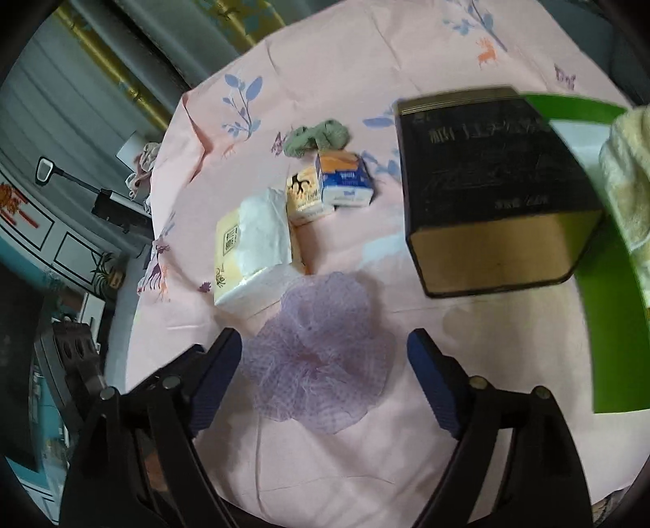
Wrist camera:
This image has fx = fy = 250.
whether the spot at (x=366, y=57) is farther from the viewer than the point at (x=350, y=407)
Answer: Yes
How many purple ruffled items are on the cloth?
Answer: There is one purple ruffled item on the cloth.
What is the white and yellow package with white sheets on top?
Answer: A pack of tissues
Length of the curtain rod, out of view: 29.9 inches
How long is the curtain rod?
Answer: 29.9 inches
How far is the spot at (x=366, y=57) from the point at (x=382, y=236), in centimetres? Leave out the unit.
Answer: 41.6
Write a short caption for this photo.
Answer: A gripper reaches over a pink patterned cloth holding a purple scrunchie, tissues, small boxes and a large black box.
